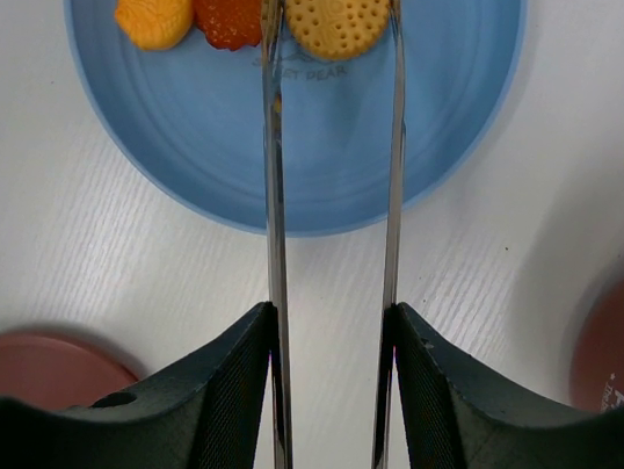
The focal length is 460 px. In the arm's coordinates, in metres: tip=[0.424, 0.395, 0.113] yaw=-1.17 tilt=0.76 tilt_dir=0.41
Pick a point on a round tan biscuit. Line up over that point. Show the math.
Round tan biscuit: pixel (338, 8)
Spot straight below the gripper: (333, 266)
Error right in the picture ~ 0.001 m
Error up in the picture ~ 0.121 m
Picture right, in the arm's axes = (cos(yaw), sin(yaw)) = (cos(-1.17), sin(-1.17)) = (0.390, -0.921)
Picture up, in the arm's axes = (-sin(yaw), cos(yaw)) = (0.921, 0.390)
Move = error right * picture right + error up * picture up = 0.001 * (0.390, -0.921) + 0.121 * (0.921, 0.390) = (0.112, 0.046) m
New position = tip + move = (0.424, 0.395) + (0.112, 0.046) = (0.536, 0.441) m
Length of the move = sqrt(0.112**2 + 0.046**2) = 0.121 m
Lined up before moving (within 0.02 m)? 0.121 >= 0.02, so no
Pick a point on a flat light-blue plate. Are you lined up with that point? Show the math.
Flat light-blue plate: pixel (447, 138)
Spot straight below the gripper: (333, 266)
Error right in the picture ~ 0.053 m
Error up in the picture ~ 0.064 m
Picture right, in the arm's axes = (cos(yaw), sin(yaw)) = (cos(-1.17), sin(-1.17)) = (0.390, -0.921)
Picture up, in the arm's axes = (-sin(yaw), cos(yaw)) = (0.921, 0.390)
Move = error right * picture right + error up * picture up = 0.053 * (0.390, -0.921) + 0.064 * (0.921, 0.390) = (0.080, -0.024) m
New position = tip + move = (0.424, 0.395) + (0.080, -0.024) = (0.504, 0.371) m
Length of the move = sqrt(0.080**2 + (-0.024)**2) = 0.084 m
Lined up (within 0.02 m)? 0.084 >= 0.02, so no
